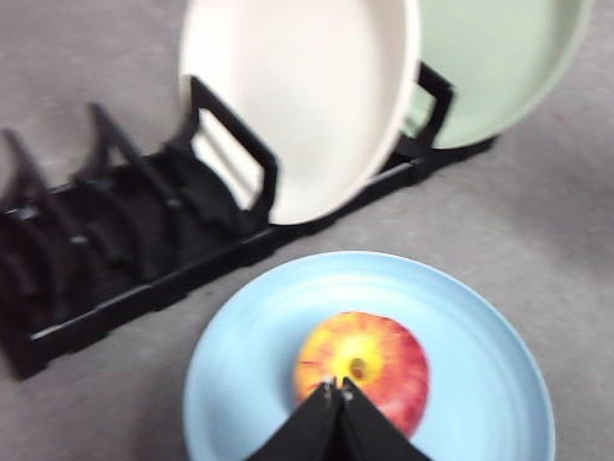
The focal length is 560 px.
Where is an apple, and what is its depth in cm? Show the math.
Location: (370, 349)
Opposite edges: (303, 347), (428, 387)
Size in the image = sqrt((428 - 303)^2 + (387 - 347)^2) = 131 px
Physical size: about 6.2 cm
Distance from the camera = focal length * physical size / size in the image = 560 * 6.2 / 131 = 26.5 cm
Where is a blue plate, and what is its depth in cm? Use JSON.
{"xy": [488, 424], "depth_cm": 32.5}
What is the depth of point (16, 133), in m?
0.436
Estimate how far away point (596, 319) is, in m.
0.391
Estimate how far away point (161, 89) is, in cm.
49.2
